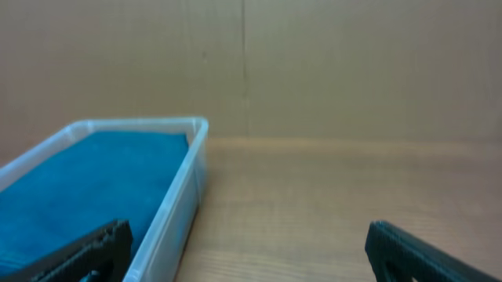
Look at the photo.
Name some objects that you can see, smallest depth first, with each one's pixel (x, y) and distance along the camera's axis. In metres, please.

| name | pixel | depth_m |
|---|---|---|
| clear plastic bin | [158, 258] | 0.267 |
| blue cloth | [104, 177] | 0.364 |

